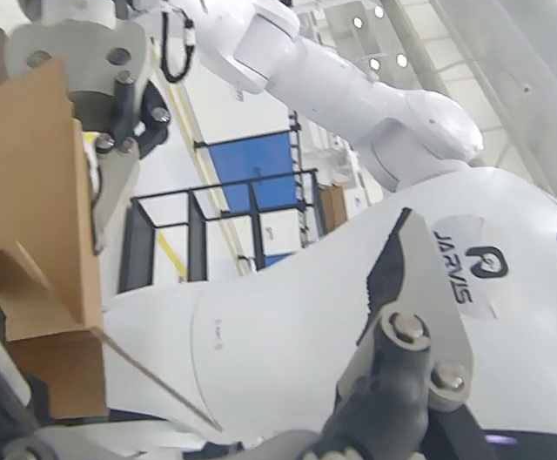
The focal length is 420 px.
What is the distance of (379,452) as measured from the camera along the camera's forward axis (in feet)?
0.229

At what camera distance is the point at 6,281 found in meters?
0.121

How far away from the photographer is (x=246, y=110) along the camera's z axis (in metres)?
3.877

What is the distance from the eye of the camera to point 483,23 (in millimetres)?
4677

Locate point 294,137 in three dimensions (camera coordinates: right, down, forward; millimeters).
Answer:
(153, -883, 4048)

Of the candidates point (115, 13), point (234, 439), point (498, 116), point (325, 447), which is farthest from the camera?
point (498, 116)

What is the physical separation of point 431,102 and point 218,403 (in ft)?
1.536

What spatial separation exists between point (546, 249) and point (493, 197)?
0.068 m

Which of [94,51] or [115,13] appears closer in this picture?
[94,51]

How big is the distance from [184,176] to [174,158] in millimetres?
277

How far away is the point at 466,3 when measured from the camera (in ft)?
15.660

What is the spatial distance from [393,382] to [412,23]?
19.174 feet

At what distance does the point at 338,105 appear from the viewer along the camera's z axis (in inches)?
22.18

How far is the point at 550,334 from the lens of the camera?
0.393m

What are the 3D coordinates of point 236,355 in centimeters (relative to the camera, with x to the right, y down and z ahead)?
(-5.1, 15.1, 51.6)

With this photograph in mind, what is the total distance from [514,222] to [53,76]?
0.424 meters

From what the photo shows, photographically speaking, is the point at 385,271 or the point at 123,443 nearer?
the point at 385,271

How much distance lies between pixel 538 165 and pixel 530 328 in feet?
16.216

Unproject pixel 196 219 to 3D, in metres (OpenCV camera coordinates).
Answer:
(-0.441, -0.052, 2.243)

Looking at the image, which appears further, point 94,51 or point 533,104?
point 533,104

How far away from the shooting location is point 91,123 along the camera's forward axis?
0.180 meters

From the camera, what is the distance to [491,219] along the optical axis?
1.438 ft

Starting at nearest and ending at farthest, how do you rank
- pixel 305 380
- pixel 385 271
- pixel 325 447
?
pixel 325 447 → pixel 385 271 → pixel 305 380
